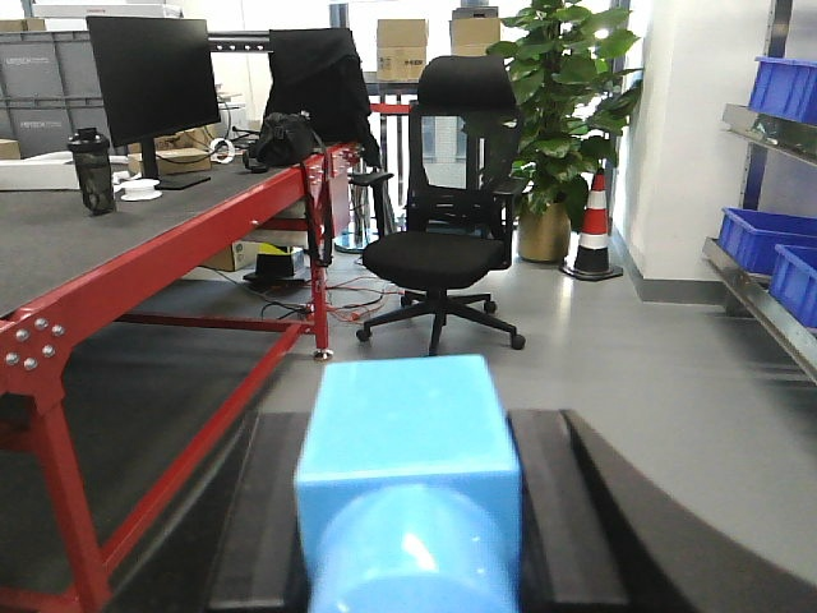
how far between the black flat monitor located at (152, 81) and the black bag located at (286, 139)
Answer:
The vector from the black flat monitor located at (152, 81) to the black bag located at (286, 139) has a length of 0.44 m.
Of the dark drinking bottle located at (91, 171) and the black bag located at (286, 139), which is a longer way from the camera?
Answer:
In terms of distance to the camera, between the dark drinking bottle located at (91, 171) and the black bag located at (286, 139) the larger belongs to the black bag.
Give me a length estimate for the dark drinking bottle located at (91, 171).
Answer:
Based on the photo, the length of the dark drinking bottle located at (91, 171) is estimated at 0.21 m.
